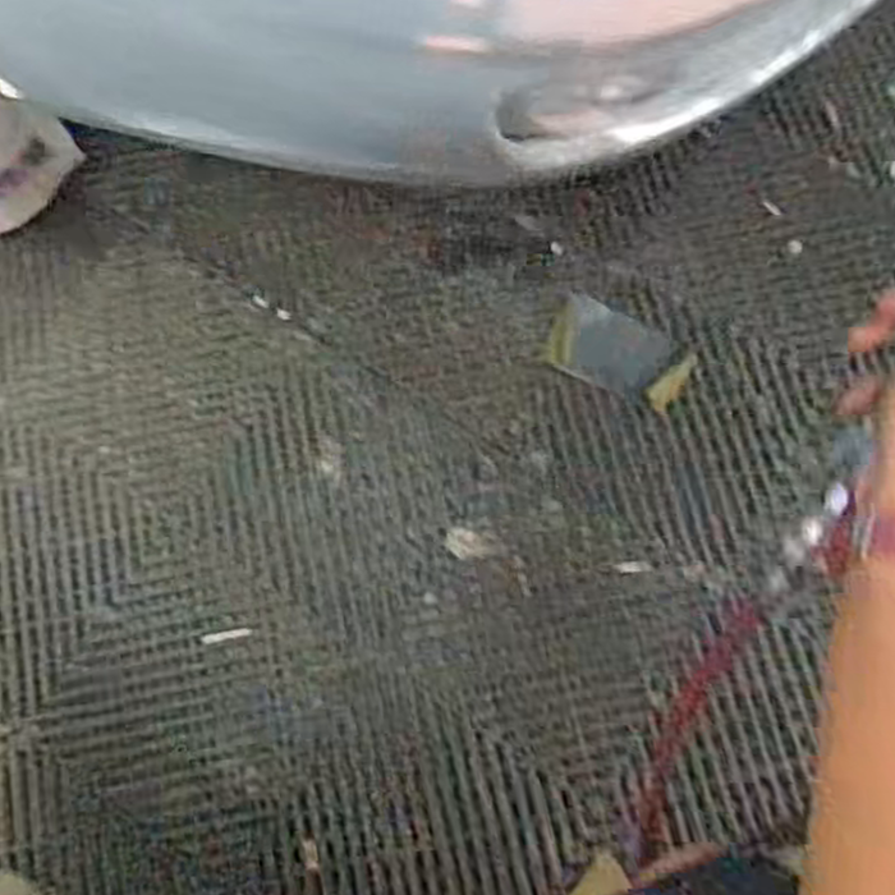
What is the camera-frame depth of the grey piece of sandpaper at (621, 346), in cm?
89.8
